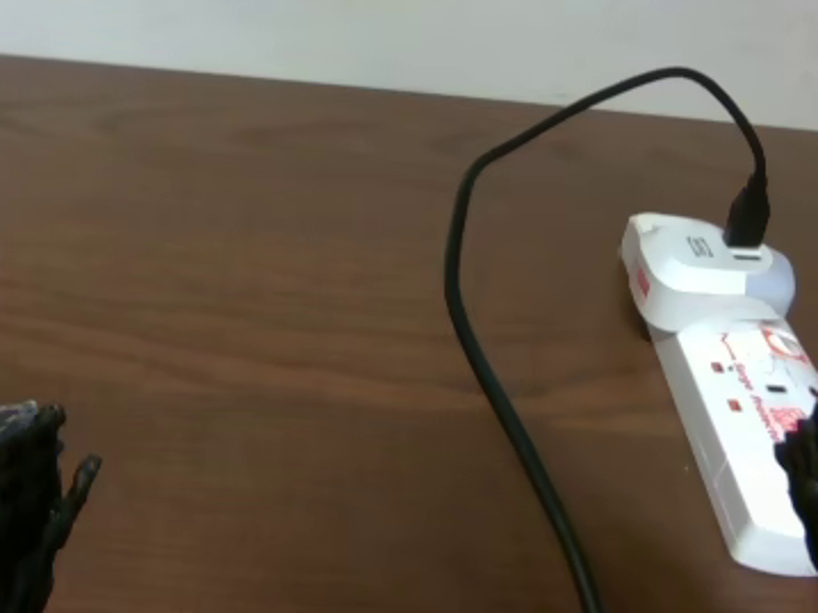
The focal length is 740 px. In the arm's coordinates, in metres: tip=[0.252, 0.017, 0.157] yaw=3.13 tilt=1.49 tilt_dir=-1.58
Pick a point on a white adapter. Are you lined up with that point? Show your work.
White adapter: pixel (709, 288)
Going straight down, the gripper lands: below the picture
Gap right in the picture ≈ 0.137 m
Gap up in the picture ≈ 0.205 m
Picture right, in the arm's axes = (cos(yaw), sin(yaw)) = (cos(3.13), sin(3.13)) = (-1.000, 0.012)
Picture up, in the arm's axes = (-sin(yaw), cos(yaw)) = (-0.012, -1.000)
Move = gap right × picture right + gap up × picture up = 0.137 × (-1.000, 0.012) + 0.205 × (-0.012, -1.000) = (-0.139, -0.203) m
Target = tip + move = (0.252, 0.017) + (-0.139, -0.203) = (0.113, -0.186) m
Length of the move = √((-0.139)² + (-0.203)²) = 0.246 m
Lined up (within 0.02 m)? 0.246 ≥ 0.02, so no
